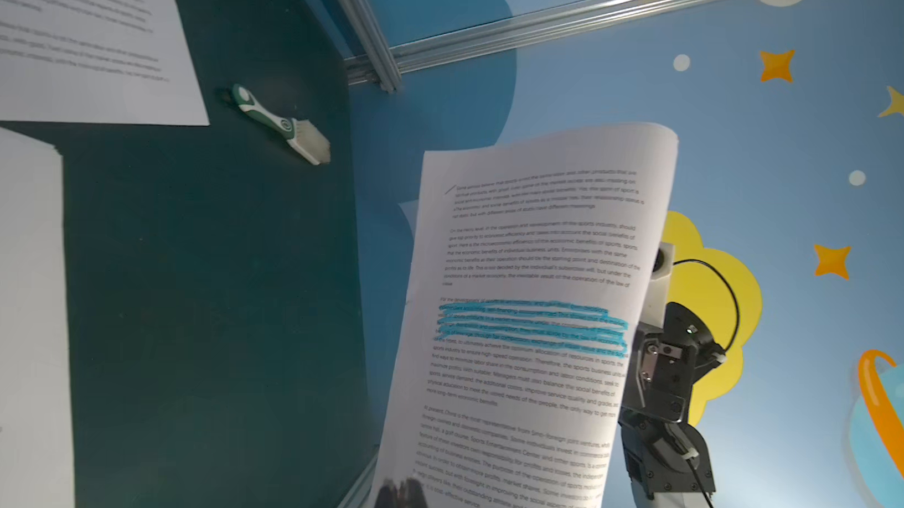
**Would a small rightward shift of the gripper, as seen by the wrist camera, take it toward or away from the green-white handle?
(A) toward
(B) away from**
B

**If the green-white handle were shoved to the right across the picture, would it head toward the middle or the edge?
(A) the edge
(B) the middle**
B

